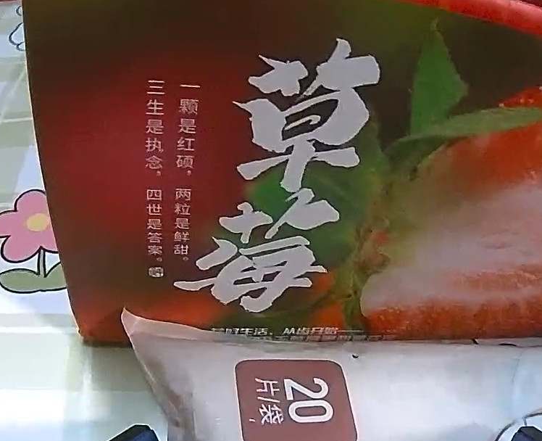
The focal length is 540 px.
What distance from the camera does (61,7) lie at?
0.089 meters

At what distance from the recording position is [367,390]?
153 millimetres

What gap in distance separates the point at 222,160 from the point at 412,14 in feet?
0.167

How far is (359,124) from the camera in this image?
114 mm

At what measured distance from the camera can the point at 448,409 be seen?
0.490 ft

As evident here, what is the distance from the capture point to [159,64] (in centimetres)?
10.0

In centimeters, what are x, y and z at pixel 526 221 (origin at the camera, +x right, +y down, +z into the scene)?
(7.1, -0.1, 13.9)

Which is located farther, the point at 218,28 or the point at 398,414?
the point at 398,414

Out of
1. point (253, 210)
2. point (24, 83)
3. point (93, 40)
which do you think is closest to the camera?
point (93, 40)

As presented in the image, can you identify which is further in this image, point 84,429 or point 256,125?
point 84,429

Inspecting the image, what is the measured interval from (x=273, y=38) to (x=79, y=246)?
7.4 centimetres

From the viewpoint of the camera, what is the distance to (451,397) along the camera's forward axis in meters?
0.153

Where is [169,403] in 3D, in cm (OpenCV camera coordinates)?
(-3.0, 5.2, 14.7)

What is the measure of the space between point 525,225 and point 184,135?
0.314 feet

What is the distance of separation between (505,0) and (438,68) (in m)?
0.021

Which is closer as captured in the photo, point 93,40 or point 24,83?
point 93,40

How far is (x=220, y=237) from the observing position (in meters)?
0.136

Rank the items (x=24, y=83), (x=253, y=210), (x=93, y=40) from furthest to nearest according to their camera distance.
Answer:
(x=24, y=83) → (x=253, y=210) → (x=93, y=40)

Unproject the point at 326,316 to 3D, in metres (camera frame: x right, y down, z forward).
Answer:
(0.017, 0.030, 0.164)

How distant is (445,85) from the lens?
0.107 meters

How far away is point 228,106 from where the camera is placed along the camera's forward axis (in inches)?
4.28

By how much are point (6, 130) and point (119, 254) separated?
145 millimetres
